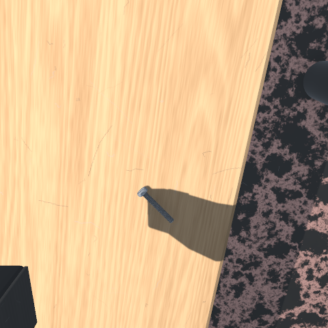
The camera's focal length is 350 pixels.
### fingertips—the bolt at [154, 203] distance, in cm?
About 7.7 centimeters

